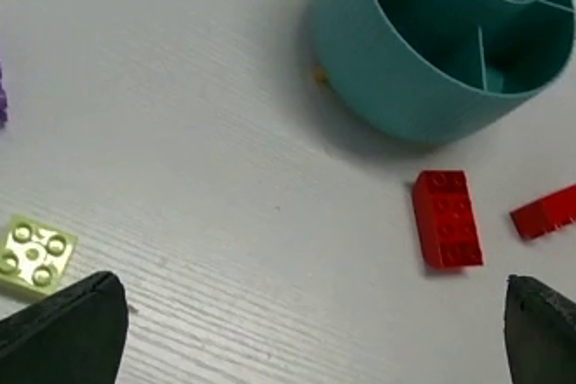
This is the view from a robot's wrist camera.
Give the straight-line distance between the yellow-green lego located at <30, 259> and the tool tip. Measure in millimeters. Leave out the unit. 219
